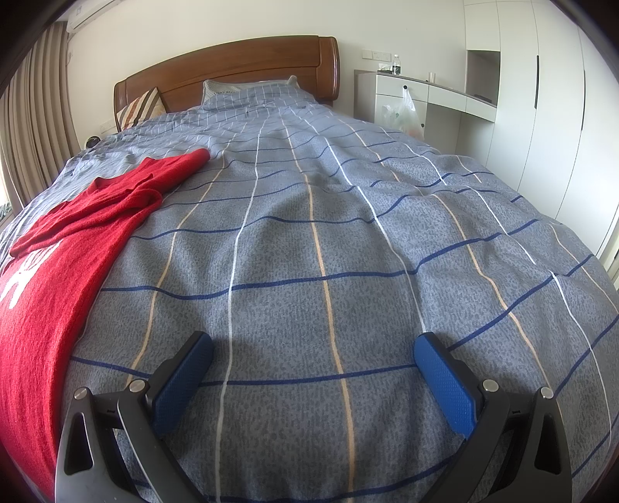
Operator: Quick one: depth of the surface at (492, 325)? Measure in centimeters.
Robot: 8.4 cm
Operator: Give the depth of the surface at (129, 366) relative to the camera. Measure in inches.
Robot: 2.8 in
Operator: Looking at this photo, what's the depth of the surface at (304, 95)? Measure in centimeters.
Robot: 112.7 cm
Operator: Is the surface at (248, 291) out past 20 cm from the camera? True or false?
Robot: false
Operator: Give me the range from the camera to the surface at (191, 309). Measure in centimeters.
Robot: 9.8 cm
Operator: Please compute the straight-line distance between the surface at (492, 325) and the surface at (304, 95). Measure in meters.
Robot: 1.457 m
